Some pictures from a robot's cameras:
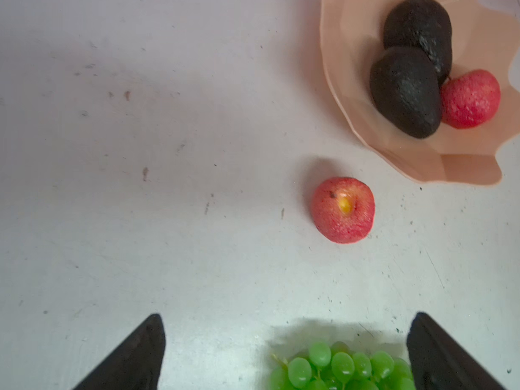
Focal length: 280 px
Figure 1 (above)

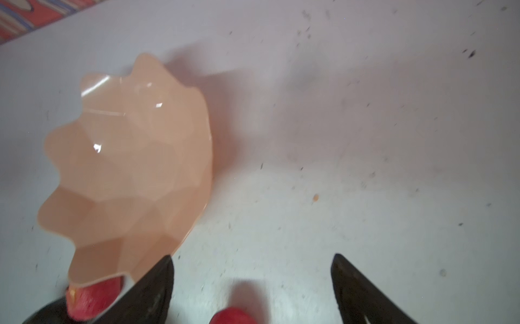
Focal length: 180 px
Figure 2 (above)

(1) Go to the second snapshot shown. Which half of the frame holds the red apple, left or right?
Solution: Left.
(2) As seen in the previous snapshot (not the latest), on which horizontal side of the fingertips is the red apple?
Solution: Right.
